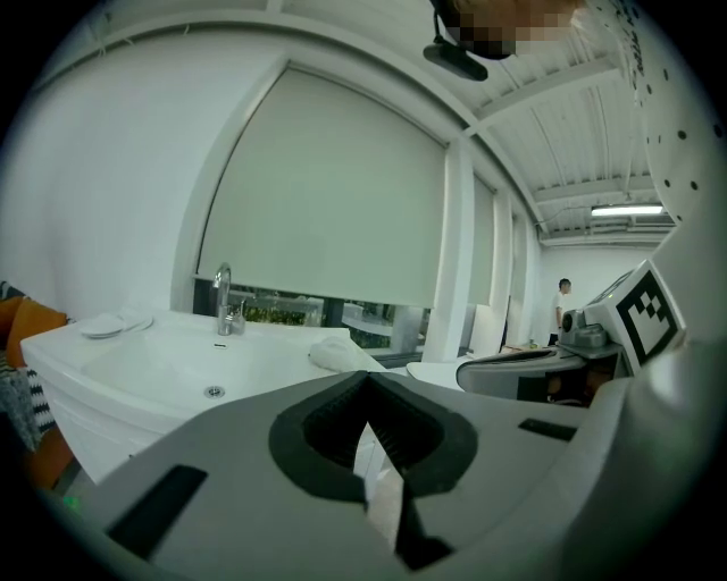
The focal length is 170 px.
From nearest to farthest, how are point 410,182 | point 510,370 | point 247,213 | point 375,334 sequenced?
point 510,370 → point 247,213 → point 410,182 → point 375,334

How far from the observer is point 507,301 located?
63.57 inches

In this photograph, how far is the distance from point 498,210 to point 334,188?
2072 millimetres

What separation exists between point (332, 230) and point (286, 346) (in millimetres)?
630

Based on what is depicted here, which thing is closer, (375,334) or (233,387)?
(233,387)

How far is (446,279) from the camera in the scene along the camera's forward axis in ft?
4.079

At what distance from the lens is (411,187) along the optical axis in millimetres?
1127

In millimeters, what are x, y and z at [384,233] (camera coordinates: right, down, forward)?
(117, -344, 1050)

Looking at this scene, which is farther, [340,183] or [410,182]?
[410,182]

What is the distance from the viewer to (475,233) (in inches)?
61.20

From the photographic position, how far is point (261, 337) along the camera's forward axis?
57.8 centimetres

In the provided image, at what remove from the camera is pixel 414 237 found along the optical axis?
3.813ft

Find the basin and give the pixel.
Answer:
(172,364)

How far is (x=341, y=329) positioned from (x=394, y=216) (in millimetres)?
797

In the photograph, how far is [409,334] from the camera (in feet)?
5.246

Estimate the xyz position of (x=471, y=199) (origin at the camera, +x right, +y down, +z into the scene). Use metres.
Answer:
(0.929, -0.776, 1.258)

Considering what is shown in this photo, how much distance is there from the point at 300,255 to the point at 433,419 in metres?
0.890

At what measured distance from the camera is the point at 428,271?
4.111 ft
